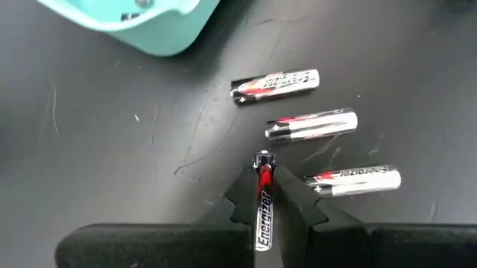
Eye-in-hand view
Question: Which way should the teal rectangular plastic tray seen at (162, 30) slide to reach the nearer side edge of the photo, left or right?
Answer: left

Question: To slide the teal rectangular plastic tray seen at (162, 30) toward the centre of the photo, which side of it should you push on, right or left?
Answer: left

